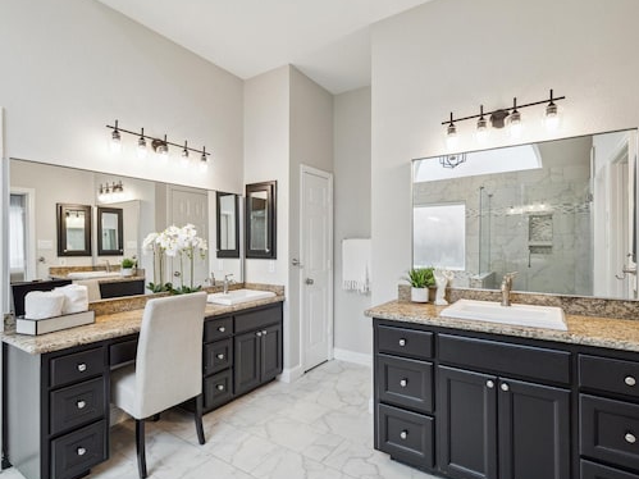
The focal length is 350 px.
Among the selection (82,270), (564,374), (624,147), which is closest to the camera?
(564,374)

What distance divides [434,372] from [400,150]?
1.60m

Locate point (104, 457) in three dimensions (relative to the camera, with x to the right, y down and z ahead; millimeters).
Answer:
(-1249, 1266, 2041)

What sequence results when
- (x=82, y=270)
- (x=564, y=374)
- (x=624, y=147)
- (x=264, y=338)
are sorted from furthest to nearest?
(x=264, y=338) → (x=82, y=270) → (x=624, y=147) → (x=564, y=374)

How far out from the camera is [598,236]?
6.65 feet

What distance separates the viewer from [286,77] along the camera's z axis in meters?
3.47

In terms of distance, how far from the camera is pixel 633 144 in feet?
6.29

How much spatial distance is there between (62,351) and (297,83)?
3.00m

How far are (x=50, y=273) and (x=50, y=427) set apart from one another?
94 cm

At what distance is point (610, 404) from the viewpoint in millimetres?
1547

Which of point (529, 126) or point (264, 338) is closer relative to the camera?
point (529, 126)

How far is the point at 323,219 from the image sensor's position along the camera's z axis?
4.01 metres

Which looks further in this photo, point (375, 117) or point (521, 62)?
point (375, 117)

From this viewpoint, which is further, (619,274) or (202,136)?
(202,136)

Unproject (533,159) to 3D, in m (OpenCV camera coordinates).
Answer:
(1.34, -0.50, 2.21)

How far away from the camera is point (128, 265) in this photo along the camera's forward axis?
2.75 metres

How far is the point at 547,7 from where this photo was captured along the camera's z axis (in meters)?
2.16

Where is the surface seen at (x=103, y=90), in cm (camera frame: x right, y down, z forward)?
(-160, -111, 258)

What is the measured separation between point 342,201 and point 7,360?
316 centimetres

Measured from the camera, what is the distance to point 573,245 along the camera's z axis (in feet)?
6.88

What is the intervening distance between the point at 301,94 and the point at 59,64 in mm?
2056

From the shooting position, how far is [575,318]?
198 centimetres

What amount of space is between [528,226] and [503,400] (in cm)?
108
